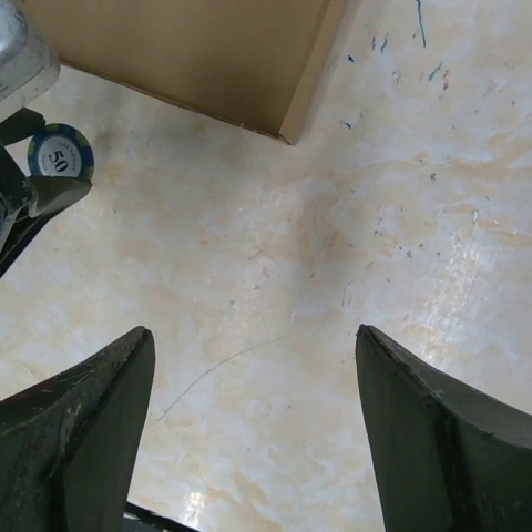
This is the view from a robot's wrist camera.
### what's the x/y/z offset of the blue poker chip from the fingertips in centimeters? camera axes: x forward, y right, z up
(10.9, -10.8, 8.2)

